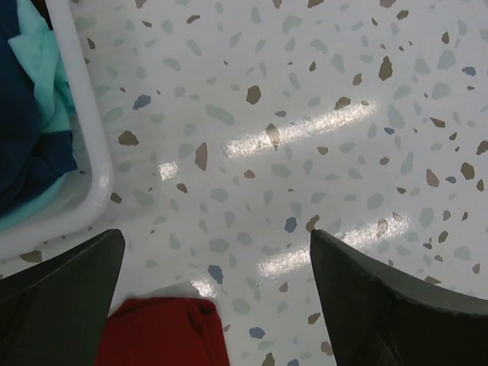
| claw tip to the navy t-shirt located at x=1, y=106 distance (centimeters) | 18 |
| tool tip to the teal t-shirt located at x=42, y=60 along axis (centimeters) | 13 |
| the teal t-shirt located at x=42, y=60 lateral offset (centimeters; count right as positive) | -12 |
